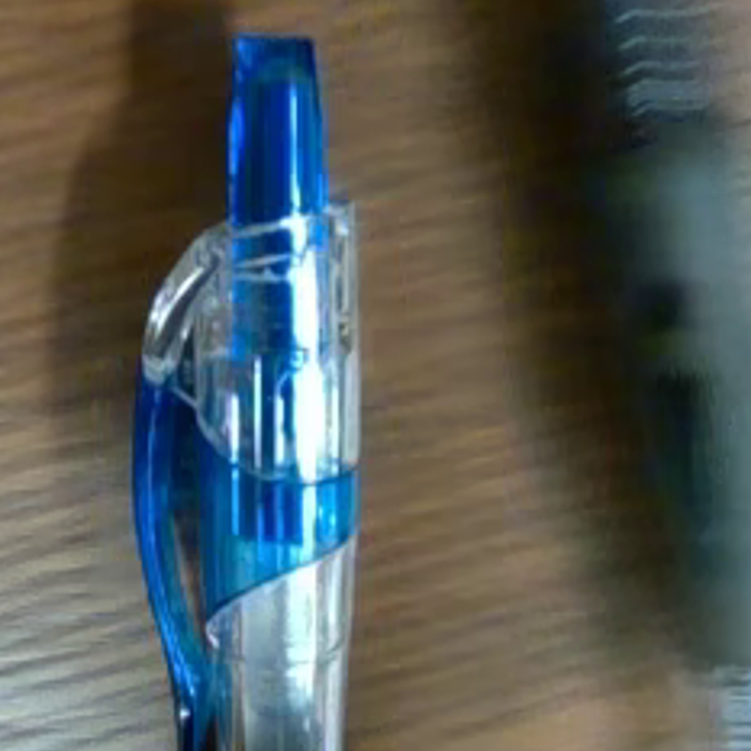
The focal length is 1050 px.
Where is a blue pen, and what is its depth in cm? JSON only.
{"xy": [249, 362], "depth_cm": 7.2}
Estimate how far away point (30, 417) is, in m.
0.080
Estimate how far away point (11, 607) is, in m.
0.087
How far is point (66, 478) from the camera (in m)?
0.082
